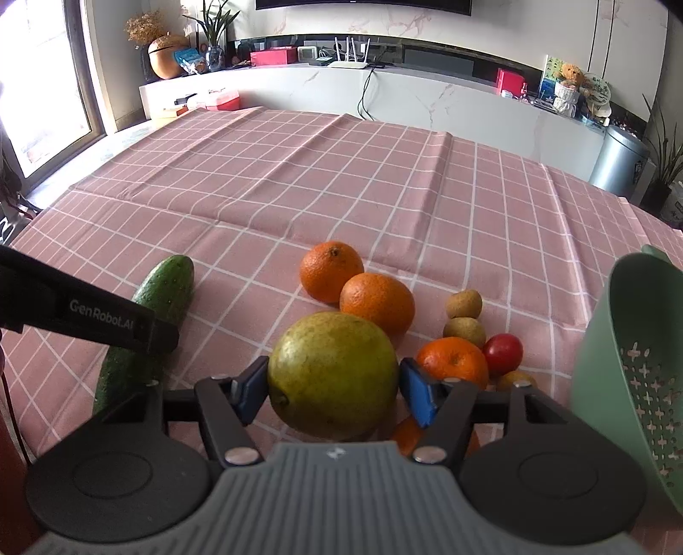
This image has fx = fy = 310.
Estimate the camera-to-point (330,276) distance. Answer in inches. approx. 8.0 inches
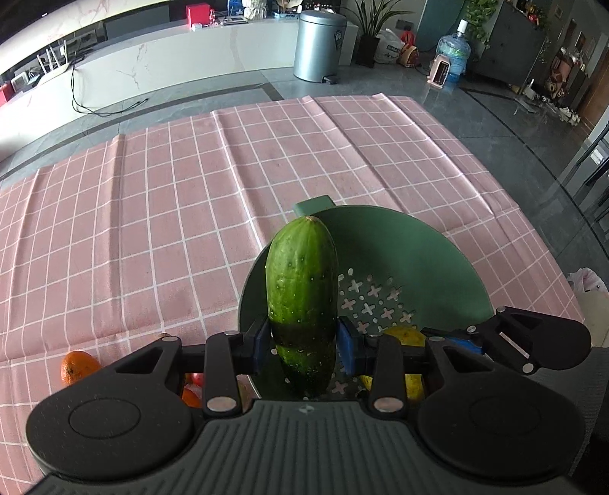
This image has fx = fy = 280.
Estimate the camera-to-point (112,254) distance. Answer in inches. approx. 10.2 inches
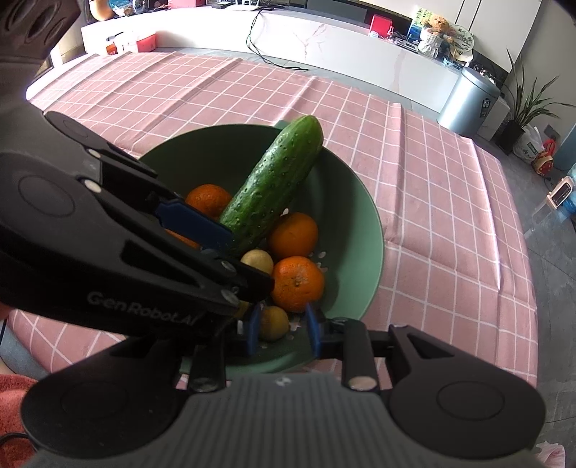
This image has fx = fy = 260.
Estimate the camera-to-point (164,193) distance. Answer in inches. approx. 5.3 inches
